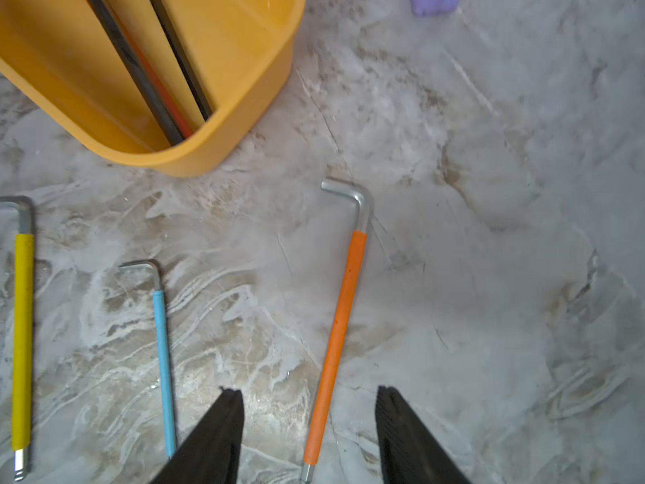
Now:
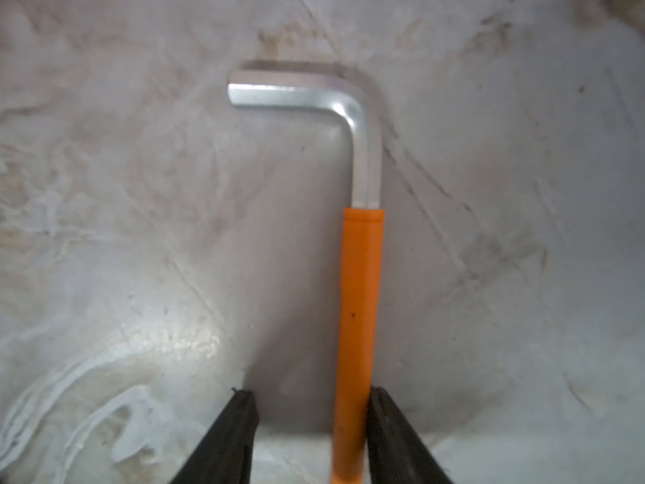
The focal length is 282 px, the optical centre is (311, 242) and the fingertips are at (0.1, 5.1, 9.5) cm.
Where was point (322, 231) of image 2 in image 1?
[339, 236]
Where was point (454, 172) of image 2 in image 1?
[390, 224]
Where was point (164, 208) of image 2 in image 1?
[279, 213]
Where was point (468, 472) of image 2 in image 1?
[388, 370]
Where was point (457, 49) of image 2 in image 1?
[393, 183]
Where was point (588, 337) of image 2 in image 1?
[444, 307]
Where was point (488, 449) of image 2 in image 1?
[398, 357]
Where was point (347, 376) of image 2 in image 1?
[345, 299]
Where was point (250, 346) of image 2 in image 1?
[298, 277]
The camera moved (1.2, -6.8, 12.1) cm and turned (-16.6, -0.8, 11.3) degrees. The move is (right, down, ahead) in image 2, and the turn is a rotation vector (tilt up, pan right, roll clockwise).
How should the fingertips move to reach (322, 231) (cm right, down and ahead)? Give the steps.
Same point in image 1: (339, 236)
Lens distortion: small
With the camera's turn undone = (339, 236) rotated by (16.6, 0.8, -11.3) degrees = (334, 146)
Shift in y = 146 − 231 = -85 px
Pixels from centre = 146 − 242 = -96 px
Depth = (focal length × move down − pixels from centre × move ahead) / shift = (282 × (-6.8) − (-96) × 12.1) / (-85) = (-1917.6 − (-1161.6)) / (-85) = -756 / (-85) = 8.9 cm
Right of the camera = (x − centre x) × depth / focal length = (322 − 311) × 8.9 / 282 = 0.3 cm
Down from the camera = (y − centre y) × depth / focal length = (231 − 242) × 8.9 / 282 = -0.3 cm
Offset = (right, down, depth) − fingertips = (0.3, -0.3, 8.9) − (0.1, 5.1, 9.5) = (0.2, -5.4, -0.6) cm
Between the fingers? no
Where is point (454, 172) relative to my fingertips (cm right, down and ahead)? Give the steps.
Same point in image 1: (390, 224)
Lens distortion: small
With the camera's turn undone = (390, 224) rotated by (16.6, 0.8, -11.3) degrees = (386, 121)
Shift in x = 386 − 454 = -68 px
Pixels from centre = 386 − 311 = 75 px
Depth = (focal length × move right − pixels from centre × move ahead) / shift = (282 × 1.2 − 75 × 12.1) / (-68) = (338.4 − 907.5) / (-68) = -569.1 / (-68) = 8.4 cm
Right of the camera ≈ 4.3 cm
Down from the camera ≈ -1.9 cm
Offset = (right, down, depth) − fingertips = (4.3, -1.9, 8.4) − (0.1, 5.1, 9.5) = (4.2, -7.0, -1.1) cm
Between the fingers? no
